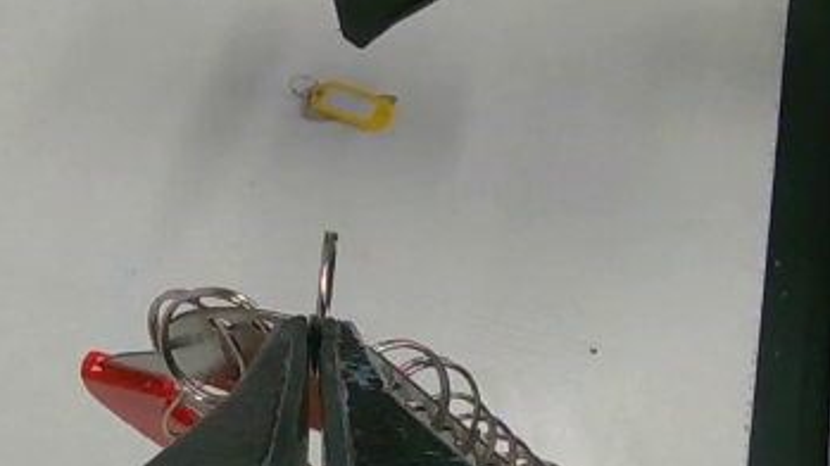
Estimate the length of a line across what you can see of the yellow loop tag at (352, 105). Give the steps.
Actual span: about 5.2 cm
Edges: (307, 92), (394, 118)
Apparent span = sqrt((394 - 307)^2 + (118 - 92)^2) = 91 px
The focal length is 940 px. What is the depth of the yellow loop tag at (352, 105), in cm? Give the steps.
Depth = focal length * actual span / apparent span = 940 * 5.2 / 91 = 53.7 cm
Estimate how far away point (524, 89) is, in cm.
52.1
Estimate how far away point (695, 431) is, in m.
0.41
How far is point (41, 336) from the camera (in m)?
0.47
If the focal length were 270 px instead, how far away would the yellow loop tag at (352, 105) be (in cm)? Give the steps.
Depth = focal length * actual span / apparent span = 270 * 5.2 / 91 = 15.4 cm
